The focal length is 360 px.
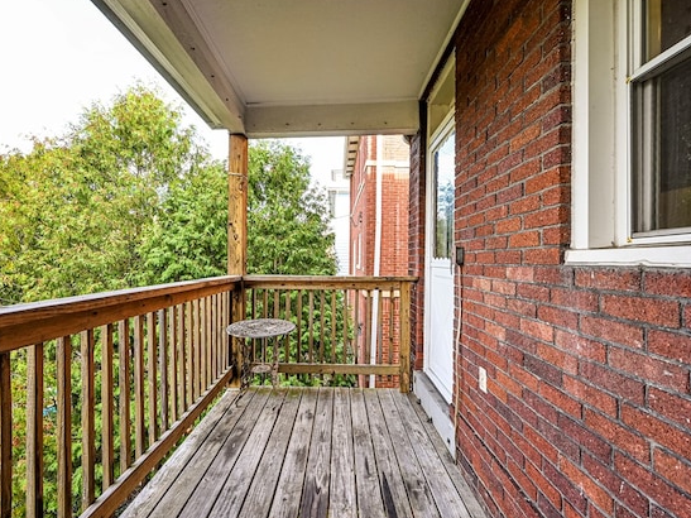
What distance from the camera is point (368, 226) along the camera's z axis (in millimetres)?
6988

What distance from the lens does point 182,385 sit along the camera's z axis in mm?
2358

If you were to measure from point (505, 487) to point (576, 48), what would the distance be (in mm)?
1654

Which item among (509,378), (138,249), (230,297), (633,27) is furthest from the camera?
(138,249)

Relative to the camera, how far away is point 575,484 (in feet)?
3.64

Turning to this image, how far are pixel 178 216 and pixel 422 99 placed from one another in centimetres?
627

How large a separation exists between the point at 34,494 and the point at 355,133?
131 inches

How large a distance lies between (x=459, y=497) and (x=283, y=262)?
693 centimetres

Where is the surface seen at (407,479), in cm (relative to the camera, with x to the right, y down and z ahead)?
(33, 118, 192)

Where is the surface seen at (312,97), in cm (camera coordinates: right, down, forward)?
(-32, -151, 333)

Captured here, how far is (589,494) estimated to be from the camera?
105 cm

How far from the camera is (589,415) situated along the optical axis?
3.50 ft

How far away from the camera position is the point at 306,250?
834 centimetres

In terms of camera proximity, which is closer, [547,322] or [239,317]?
[547,322]

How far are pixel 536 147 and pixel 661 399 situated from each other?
89cm

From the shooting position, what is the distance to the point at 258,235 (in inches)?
322

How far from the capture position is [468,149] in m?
2.06

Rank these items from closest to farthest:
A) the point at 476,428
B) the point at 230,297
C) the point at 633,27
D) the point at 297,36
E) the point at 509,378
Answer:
the point at 633,27 → the point at 509,378 → the point at 476,428 → the point at 297,36 → the point at 230,297

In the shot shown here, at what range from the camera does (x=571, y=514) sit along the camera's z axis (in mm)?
1122

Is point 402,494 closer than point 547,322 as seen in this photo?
No

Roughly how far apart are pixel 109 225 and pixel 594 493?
9459 mm

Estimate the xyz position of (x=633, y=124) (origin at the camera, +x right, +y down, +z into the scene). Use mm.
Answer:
(849, -398, 1107)

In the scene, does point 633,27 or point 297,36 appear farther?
point 297,36
